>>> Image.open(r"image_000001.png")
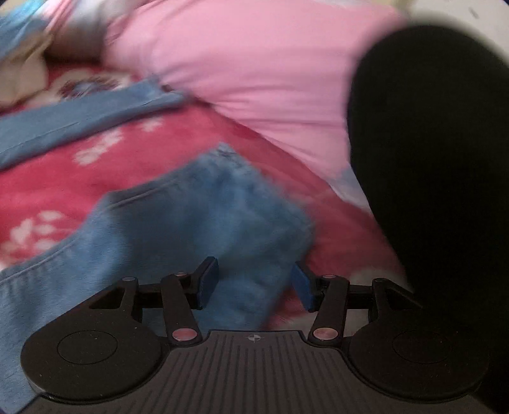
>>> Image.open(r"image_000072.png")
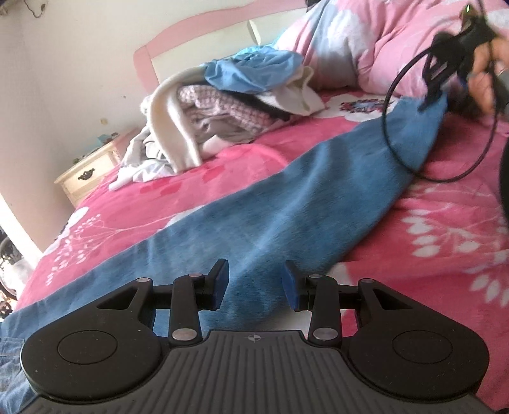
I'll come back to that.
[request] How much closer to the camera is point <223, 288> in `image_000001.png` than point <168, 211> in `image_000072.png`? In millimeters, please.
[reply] 202
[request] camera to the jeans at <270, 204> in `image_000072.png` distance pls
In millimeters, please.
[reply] 246
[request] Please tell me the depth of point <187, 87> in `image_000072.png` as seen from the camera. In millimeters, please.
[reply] 408
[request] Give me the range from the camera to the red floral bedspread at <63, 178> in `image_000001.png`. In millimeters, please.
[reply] 145
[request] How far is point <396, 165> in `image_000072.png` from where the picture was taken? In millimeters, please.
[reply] 219
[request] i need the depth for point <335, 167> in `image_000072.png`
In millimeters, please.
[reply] 250
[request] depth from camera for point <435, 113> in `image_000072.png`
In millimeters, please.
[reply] 231
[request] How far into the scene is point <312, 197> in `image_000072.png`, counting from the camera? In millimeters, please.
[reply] 221
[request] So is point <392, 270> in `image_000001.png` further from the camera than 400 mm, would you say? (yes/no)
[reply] No
